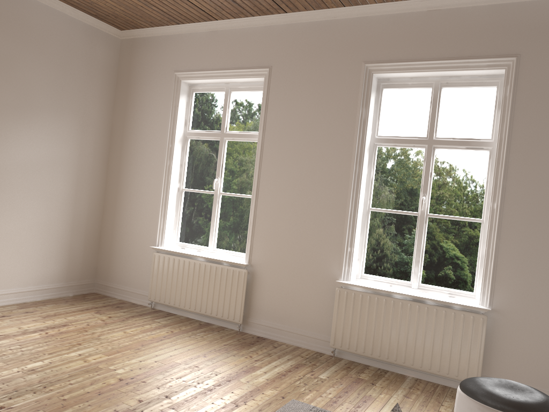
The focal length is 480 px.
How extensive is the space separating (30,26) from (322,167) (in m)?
3.17

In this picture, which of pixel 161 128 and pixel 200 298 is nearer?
pixel 200 298

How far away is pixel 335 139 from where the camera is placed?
14.1 ft

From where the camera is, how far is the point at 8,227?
4.66 meters

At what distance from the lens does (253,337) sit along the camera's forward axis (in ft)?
14.8

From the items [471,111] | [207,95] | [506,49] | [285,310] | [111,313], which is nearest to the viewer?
[506,49]

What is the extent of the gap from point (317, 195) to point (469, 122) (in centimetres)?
143

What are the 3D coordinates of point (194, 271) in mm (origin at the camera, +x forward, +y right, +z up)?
(4891, -819, -670)

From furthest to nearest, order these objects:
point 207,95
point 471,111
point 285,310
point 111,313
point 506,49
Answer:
point 207,95 > point 111,313 > point 285,310 > point 471,111 > point 506,49

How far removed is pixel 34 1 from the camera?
4.67 metres

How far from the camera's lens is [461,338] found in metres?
3.66

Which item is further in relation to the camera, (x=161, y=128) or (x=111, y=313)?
(x=161, y=128)

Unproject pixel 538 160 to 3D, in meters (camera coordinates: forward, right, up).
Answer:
(3.54, 1.96, 0.34)

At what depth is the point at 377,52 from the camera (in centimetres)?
415

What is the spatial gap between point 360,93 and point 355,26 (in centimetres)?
61

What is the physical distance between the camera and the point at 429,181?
4.08 m

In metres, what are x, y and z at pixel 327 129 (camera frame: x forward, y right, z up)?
(4.35, 0.49, 0.70)

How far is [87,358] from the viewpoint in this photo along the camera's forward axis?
3519 mm

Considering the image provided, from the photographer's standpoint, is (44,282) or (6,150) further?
(44,282)

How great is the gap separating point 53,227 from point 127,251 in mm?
821

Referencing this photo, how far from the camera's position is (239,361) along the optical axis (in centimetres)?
380

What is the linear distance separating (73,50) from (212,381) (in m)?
3.81

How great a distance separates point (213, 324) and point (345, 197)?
1863 millimetres
